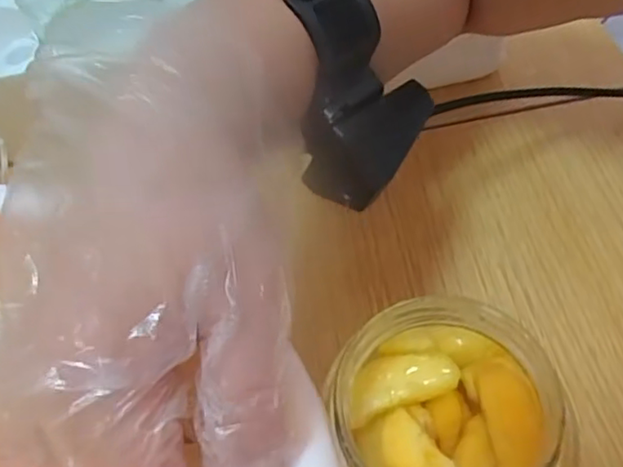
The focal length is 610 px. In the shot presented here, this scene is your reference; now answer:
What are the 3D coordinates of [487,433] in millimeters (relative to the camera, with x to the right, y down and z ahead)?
(56, 62, 200)

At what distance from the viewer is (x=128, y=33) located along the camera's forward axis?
438mm

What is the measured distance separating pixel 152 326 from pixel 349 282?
0.196m

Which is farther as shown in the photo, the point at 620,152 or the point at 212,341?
the point at 620,152

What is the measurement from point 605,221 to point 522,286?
64 mm

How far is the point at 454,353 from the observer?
218 millimetres

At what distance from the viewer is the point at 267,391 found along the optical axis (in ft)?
0.544

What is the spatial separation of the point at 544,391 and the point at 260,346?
0.087 meters

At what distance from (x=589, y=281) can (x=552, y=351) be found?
0.150 ft

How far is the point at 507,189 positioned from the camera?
363 millimetres

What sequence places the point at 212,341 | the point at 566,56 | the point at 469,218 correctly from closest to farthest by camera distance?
the point at 212,341
the point at 469,218
the point at 566,56

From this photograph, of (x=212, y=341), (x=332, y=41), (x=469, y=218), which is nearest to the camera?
(x=212, y=341)

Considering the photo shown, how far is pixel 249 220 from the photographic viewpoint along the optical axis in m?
0.168

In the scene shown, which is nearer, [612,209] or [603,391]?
[603,391]

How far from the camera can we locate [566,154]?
0.369m

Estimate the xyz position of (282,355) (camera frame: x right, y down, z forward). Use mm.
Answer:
(-8, 32, 169)

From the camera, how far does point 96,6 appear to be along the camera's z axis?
0.416 meters

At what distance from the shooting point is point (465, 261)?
0.340m

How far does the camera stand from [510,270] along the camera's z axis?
332 mm

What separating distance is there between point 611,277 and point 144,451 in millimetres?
261

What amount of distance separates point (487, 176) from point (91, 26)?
0.290m

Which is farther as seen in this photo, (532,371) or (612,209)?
(612,209)

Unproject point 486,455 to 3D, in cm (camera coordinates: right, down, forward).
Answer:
(5.4, 6.7, 19.6)
